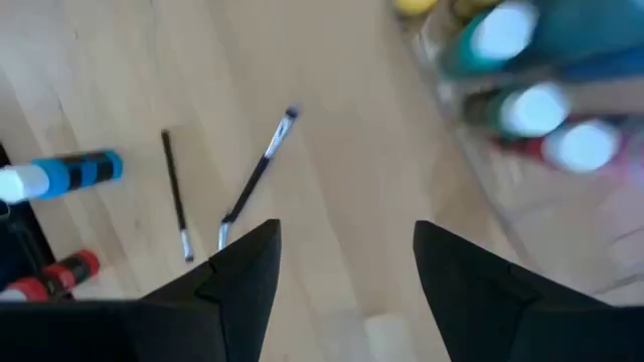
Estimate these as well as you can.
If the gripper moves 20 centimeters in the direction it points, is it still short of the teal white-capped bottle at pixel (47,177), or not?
nope
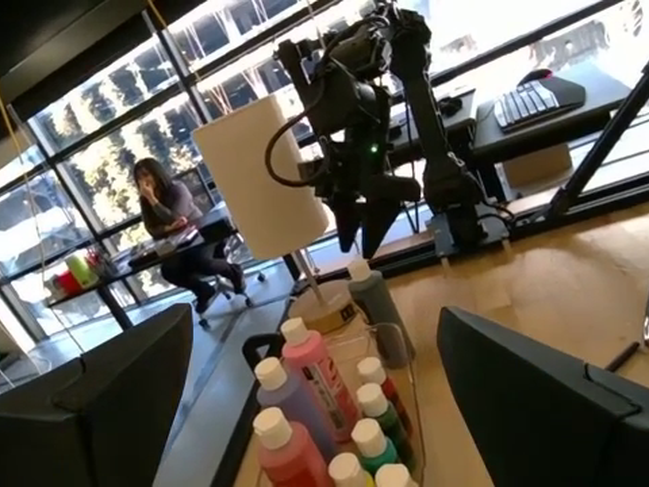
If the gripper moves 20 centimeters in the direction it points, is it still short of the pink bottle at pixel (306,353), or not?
yep
